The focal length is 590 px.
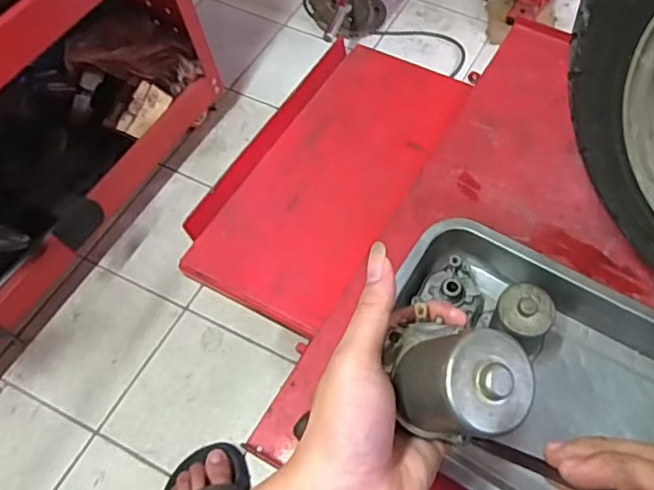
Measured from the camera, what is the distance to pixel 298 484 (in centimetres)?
28.7

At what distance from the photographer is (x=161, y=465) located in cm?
85.6

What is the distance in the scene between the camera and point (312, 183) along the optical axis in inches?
25.63

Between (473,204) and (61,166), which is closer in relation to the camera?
(473,204)

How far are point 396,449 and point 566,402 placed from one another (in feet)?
0.829

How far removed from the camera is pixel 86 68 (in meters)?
0.964

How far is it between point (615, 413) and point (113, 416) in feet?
2.248

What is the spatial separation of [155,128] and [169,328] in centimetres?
32.1

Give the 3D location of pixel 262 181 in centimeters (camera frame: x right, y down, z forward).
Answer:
(-6.4, -7.1, 65.2)

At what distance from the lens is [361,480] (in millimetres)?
290

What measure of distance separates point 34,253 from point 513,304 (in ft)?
2.315

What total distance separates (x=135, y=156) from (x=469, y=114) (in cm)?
56.5

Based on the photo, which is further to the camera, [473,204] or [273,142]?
[273,142]

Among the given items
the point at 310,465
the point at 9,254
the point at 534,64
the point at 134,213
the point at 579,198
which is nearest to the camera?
the point at 310,465

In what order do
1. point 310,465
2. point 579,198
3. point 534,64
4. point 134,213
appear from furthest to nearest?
point 134,213, point 534,64, point 579,198, point 310,465

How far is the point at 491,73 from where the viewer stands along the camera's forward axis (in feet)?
2.246

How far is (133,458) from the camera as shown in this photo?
86.8 cm

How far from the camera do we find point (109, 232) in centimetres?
103.6

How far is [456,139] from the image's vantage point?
642 millimetres

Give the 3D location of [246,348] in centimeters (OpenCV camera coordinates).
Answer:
(-11.1, 15.0, 92.1)

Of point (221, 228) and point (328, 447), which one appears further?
point (221, 228)

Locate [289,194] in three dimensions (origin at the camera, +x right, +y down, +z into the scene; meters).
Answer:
(-0.035, -0.056, 0.643)

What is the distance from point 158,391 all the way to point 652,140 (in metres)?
0.739
